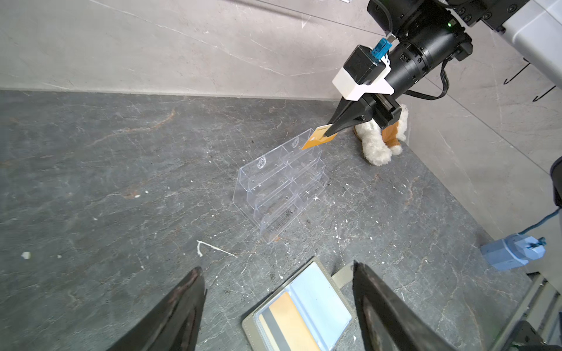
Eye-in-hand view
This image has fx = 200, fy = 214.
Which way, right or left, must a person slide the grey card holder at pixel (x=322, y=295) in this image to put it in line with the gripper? left
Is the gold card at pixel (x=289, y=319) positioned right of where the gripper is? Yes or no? Yes
